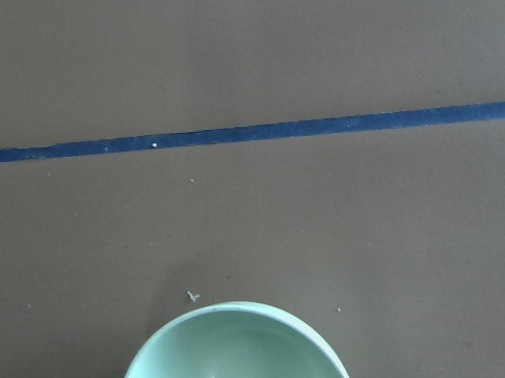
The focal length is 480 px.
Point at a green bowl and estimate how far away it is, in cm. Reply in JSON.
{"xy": [234, 347], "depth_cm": 30.0}
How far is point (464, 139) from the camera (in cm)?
29.1
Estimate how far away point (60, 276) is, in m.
0.335
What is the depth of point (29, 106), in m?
0.341
